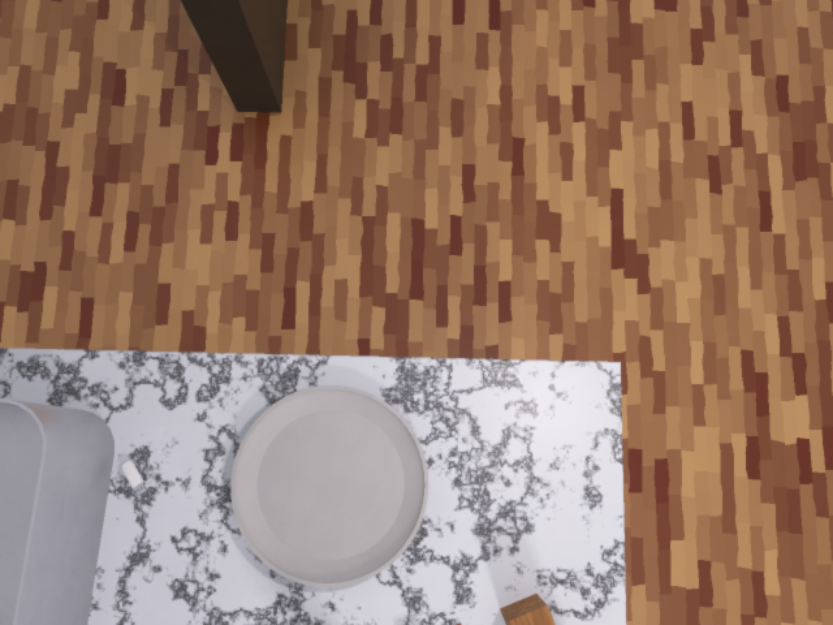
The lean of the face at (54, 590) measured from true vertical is 0 degrees.
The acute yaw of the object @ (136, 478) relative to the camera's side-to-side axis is 58 degrees.
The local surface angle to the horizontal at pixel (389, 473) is 0 degrees.
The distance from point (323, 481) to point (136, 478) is 24.2 centimeters.
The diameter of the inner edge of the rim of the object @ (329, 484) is 24.4 centimeters.
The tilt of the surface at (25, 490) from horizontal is 0 degrees.
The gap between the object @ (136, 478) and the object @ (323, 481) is 11.3 centimeters.
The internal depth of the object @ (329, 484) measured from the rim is 1.5 centimeters.
